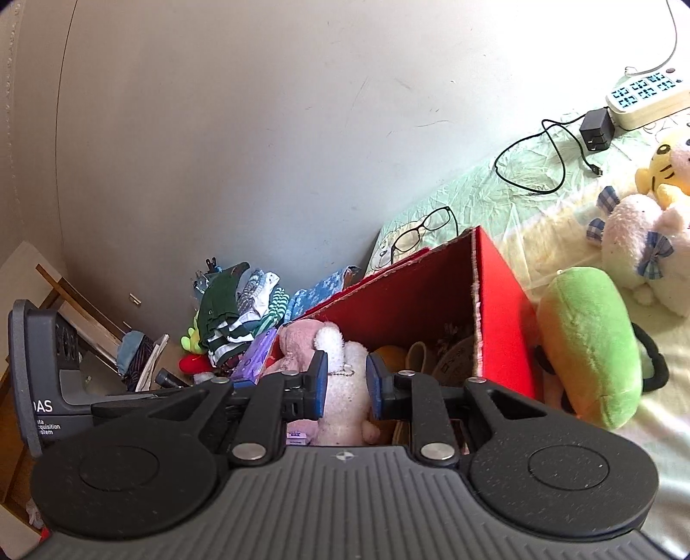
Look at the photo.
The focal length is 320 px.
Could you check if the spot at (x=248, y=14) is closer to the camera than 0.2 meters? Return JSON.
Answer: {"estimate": false}
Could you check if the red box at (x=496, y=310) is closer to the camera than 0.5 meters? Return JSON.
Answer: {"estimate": true}
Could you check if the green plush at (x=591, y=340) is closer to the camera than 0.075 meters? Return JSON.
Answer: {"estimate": false}
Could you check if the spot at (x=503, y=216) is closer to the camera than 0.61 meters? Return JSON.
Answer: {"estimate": true}
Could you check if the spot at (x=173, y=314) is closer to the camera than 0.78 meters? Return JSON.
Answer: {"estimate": false}
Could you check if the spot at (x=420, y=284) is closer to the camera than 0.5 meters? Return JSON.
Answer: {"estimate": true}
